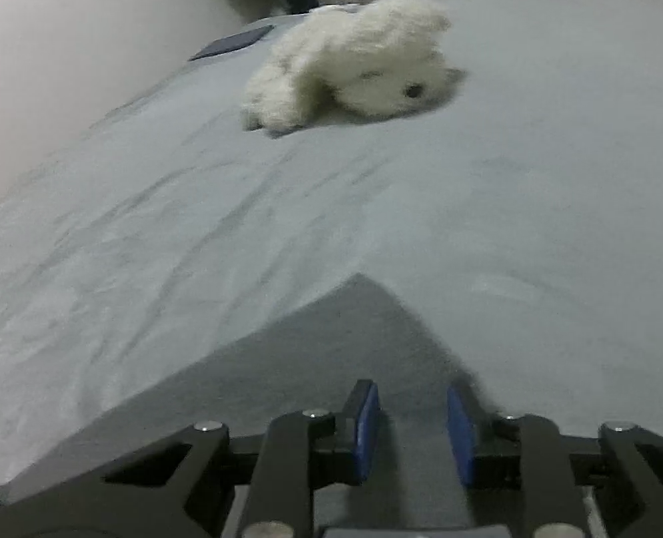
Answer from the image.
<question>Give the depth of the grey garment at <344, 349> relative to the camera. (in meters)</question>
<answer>Estimated at 0.197 meters.</answer>
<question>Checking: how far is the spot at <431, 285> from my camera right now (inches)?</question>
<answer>The spot at <431, 285> sits about 9.2 inches away.</answer>
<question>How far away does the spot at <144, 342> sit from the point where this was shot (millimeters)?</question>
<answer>It's about 272 millimeters away.</answer>
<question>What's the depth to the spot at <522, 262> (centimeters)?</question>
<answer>Looks like 22.6 centimeters.</answer>
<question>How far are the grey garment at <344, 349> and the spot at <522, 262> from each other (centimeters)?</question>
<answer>Straight line: 9.8 centimeters.</answer>
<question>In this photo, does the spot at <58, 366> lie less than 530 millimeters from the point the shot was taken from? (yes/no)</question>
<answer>Yes</answer>
